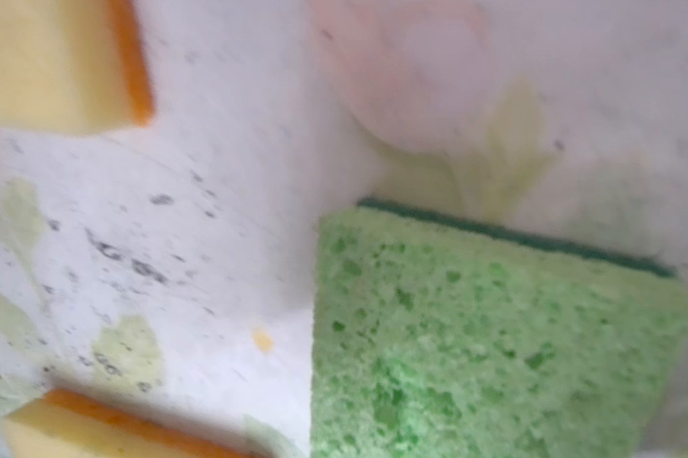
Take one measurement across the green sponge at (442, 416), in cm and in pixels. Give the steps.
Real span ≈ 6.9 cm
Edge pixels: (312, 397), (635, 445)
Span in the image = √((635 − 312)² + (445 − 397)²) = 327 px
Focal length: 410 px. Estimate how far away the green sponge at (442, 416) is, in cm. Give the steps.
Distance from the camera = focal length × real span ÷ span in the image = 410 × 6.9 ÷ 327 = 8.7 cm
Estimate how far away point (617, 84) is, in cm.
7.4
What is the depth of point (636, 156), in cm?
7.8
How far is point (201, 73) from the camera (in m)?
0.099
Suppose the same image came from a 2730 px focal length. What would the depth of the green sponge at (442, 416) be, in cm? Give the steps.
Distance from the camera = focal length × real span ÷ span in the image = 2730 × 6.9 ÷ 327 = 57.6 cm
